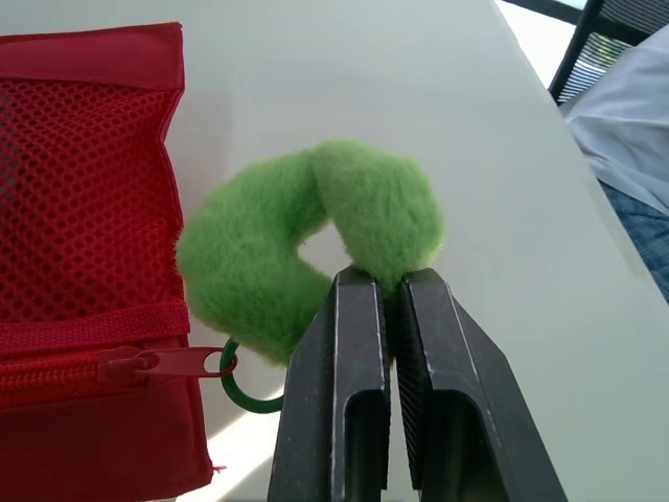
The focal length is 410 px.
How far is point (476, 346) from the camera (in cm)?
6.6
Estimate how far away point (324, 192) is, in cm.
9.8
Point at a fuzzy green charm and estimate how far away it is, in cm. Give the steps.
Location: (252, 288)
Edge pixels: (195, 314), (414, 164)
Size in pixels = sqrt((414 - 195)^2 + (314 - 164)^2) = 265 px
True size: about 6.0 cm
Depth = focal length * true size / size in pixels = 410 * 6.0 / 265 = 9.3 cm
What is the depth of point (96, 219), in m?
0.145
